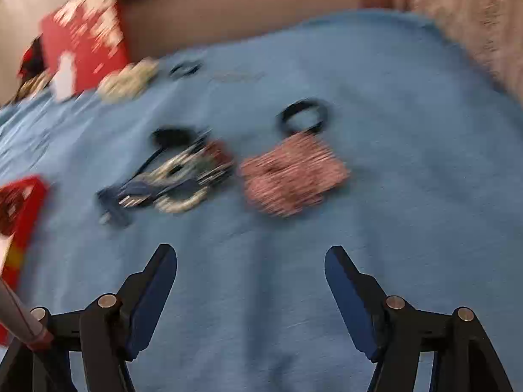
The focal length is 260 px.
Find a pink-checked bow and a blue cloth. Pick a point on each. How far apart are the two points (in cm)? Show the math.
Pink-checked bow: at (293, 175), depth: about 21.2 cm
Blue cloth: at (403, 90), depth: about 29.4 cm
Offset across the image: about 20.5 cm
Depth offset = 29.4 - 21.2 = 8.2 cm
Straight-line distance = sqrt(offset across the image^2 + depth offset^2) = sqrt(20.5^2 + 8.2^2) = 22.1 cm
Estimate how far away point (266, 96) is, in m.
0.340
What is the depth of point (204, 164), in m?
0.283
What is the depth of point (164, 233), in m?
0.237
